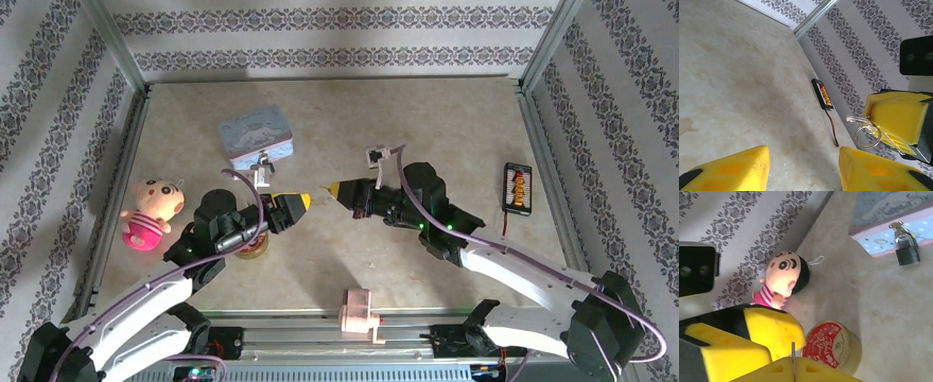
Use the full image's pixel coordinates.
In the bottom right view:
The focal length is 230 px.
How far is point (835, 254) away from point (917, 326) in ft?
0.896

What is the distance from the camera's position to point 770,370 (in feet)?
0.258

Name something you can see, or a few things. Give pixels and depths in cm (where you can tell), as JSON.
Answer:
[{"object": "padlock", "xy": [907, 252], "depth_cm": 37.5}, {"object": "key", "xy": [793, 351]}, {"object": "pale blue tin", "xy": [908, 197], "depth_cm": 36.2}, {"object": "round red-lidded tin", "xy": [830, 346], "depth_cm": 36.7}]

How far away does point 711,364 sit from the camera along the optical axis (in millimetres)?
127

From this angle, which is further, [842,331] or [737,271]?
[737,271]

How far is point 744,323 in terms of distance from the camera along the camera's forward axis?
204 millimetres

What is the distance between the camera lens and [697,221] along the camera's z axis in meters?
0.605

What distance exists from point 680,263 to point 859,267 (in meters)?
0.367

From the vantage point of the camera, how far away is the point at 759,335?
19.8cm

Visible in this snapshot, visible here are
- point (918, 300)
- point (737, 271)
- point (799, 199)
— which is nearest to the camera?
point (918, 300)

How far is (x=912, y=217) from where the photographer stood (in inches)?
13.62

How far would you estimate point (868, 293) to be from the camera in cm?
42.1

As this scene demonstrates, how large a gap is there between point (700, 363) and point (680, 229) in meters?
0.568

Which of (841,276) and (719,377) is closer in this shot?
(719,377)

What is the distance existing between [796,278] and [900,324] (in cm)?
24.2

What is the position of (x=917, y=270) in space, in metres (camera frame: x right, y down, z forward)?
(0.177, -0.026, 0.375)

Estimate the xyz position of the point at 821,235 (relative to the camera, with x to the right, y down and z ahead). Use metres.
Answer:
(0.043, -0.143, 0.645)

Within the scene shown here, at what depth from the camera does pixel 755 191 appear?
66.9 centimetres
